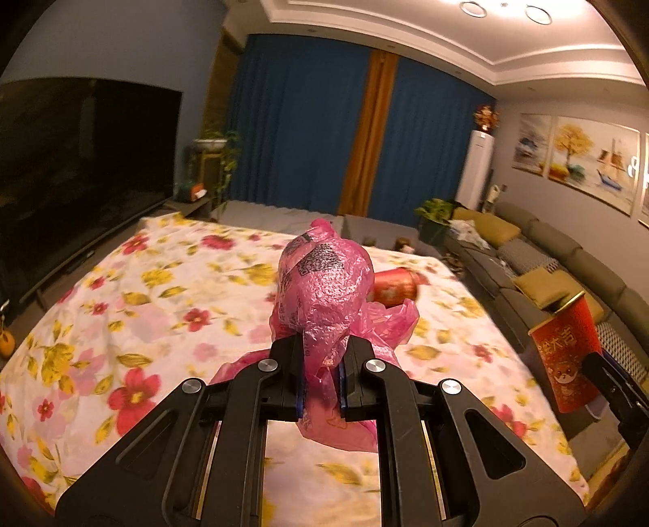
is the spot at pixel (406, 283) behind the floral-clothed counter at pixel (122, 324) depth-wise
yep
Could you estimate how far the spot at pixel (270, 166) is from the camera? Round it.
That's 301 cm.
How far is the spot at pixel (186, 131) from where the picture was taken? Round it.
I'd say 177 cm.
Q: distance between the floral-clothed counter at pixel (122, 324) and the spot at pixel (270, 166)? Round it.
Somewhere around 308 cm.
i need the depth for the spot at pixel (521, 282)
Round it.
It's 140 cm away.
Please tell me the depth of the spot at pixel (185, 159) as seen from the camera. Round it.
189 cm from the camera.
